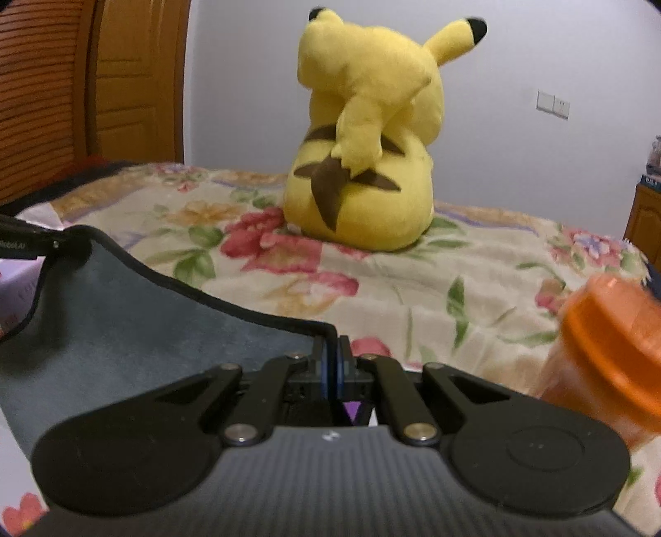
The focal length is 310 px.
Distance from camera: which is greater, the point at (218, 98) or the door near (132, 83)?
the point at (218, 98)

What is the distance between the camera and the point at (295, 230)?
0.464 m

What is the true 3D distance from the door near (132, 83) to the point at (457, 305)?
1.719 m

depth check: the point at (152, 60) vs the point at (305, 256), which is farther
the point at (152, 60)

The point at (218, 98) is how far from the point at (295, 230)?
1.470 m

